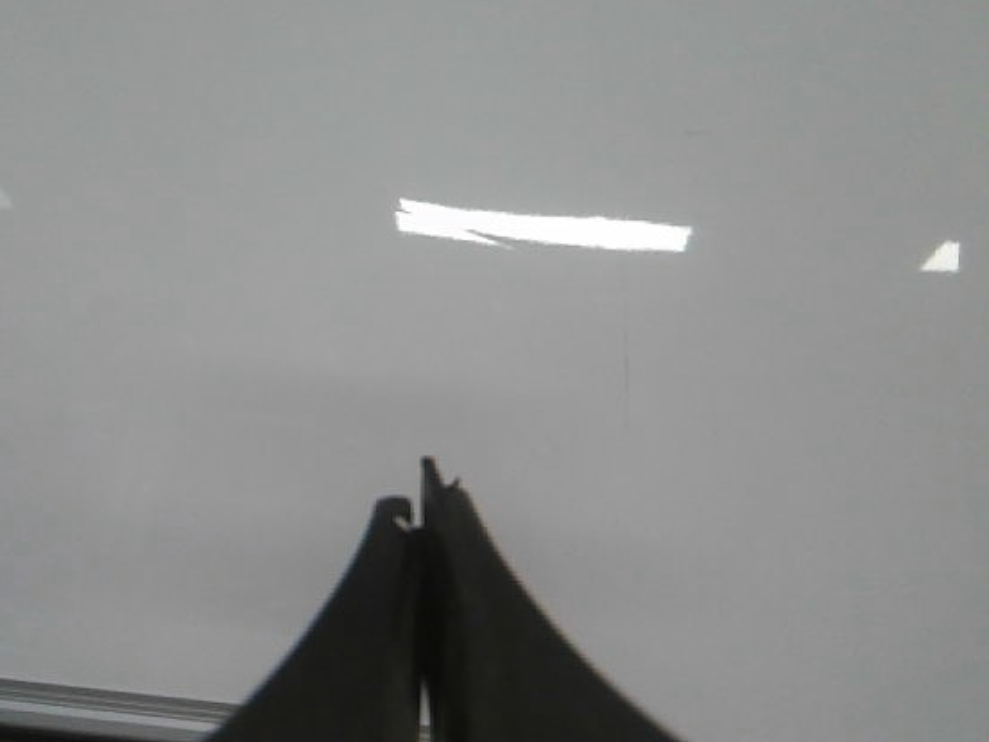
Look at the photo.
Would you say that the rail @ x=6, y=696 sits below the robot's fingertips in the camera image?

yes

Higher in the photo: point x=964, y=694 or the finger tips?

the finger tips

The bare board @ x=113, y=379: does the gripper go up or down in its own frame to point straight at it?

down

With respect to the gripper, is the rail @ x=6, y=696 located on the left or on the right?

left

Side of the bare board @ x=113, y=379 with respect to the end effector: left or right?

left

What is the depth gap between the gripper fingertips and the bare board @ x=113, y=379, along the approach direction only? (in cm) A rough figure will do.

23

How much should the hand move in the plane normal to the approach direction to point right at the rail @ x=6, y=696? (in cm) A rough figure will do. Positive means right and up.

-17, -21

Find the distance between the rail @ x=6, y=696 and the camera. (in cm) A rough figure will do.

37

